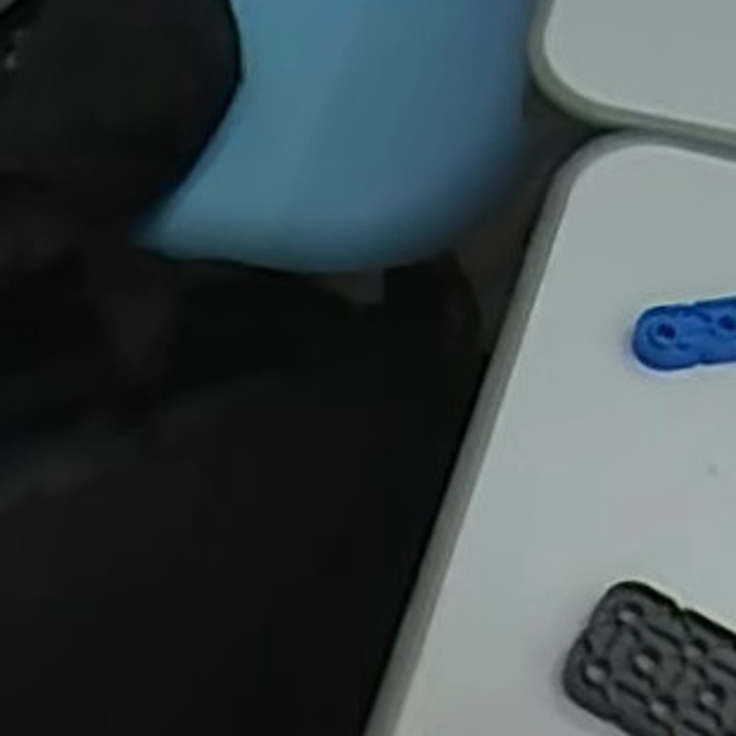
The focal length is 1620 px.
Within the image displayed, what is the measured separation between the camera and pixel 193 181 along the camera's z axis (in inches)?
29.38

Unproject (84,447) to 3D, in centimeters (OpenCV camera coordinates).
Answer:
(-12.8, 3.6, 73.9)

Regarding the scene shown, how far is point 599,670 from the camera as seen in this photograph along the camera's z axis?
0.954ft

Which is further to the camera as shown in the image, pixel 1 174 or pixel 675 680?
pixel 1 174

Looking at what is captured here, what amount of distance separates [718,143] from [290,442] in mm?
405

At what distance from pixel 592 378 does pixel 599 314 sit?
0.015 metres

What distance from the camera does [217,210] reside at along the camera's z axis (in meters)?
0.759

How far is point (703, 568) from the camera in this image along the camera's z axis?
304 millimetres

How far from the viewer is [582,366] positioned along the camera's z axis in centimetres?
33.3

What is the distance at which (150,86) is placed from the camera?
2.343 feet

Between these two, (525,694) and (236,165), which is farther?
(236,165)

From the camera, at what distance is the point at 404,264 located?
0.739m

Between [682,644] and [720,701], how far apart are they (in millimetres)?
12

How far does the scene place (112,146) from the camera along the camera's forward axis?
675 mm

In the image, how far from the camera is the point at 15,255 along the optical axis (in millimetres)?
664

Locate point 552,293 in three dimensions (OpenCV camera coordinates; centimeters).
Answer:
(3.9, -1.6, 34.4)

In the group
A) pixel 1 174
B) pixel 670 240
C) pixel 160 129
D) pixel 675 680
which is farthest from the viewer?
pixel 160 129

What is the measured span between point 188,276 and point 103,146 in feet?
0.272

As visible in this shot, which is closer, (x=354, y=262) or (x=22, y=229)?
(x=22, y=229)

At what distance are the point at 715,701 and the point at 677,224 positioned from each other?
0.345 feet

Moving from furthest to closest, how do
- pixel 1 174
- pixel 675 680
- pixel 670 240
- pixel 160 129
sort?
1. pixel 160 129
2. pixel 1 174
3. pixel 670 240
4. pixel 675 680

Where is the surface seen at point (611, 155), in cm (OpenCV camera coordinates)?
(5.4, -4.8, 36.0)
